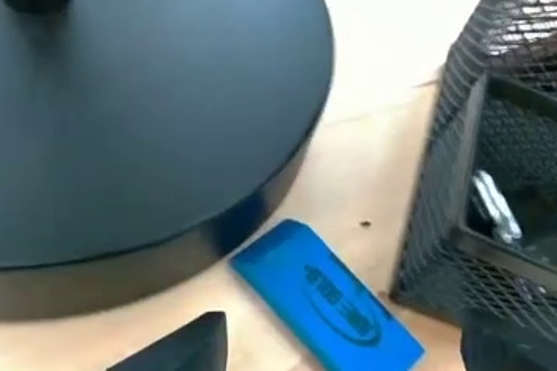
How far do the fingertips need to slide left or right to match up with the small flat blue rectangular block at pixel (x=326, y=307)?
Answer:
0.5 cm to the left
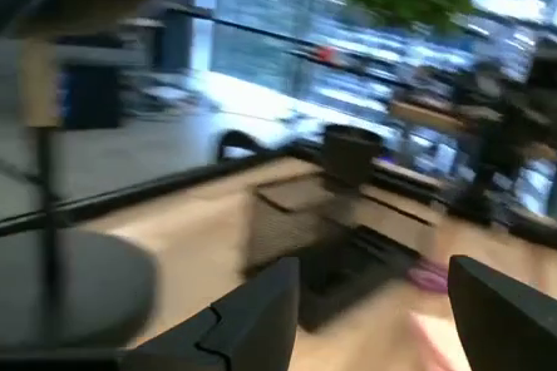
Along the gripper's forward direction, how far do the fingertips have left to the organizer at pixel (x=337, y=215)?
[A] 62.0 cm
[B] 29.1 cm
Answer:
B
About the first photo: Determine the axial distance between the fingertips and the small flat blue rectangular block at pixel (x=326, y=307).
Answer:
1.1 cm
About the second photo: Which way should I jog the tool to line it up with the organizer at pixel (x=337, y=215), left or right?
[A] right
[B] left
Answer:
B
